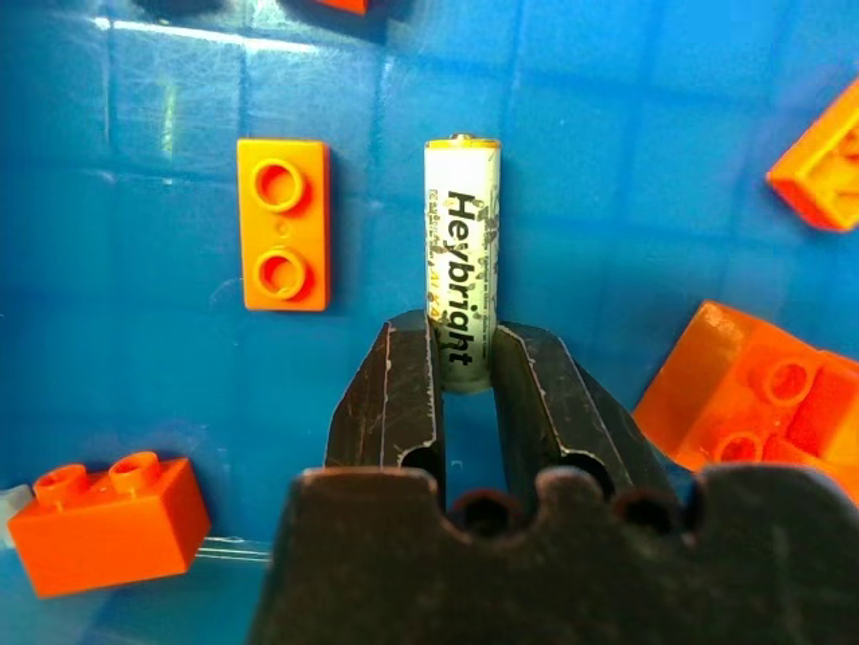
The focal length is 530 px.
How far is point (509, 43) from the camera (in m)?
0.103
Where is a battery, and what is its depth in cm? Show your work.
Pixel: (463, 257)
Opposite edges: (462, 136), (462, 393)
Size in pixels = 393 - 136 = 257 px
Real size ≈ 5.2 cm
Depth = focal length * real size / size in pixels = 530 * 5.2 / 257 = 10.7 cm
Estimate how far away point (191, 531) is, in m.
0.112
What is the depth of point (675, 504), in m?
0.063
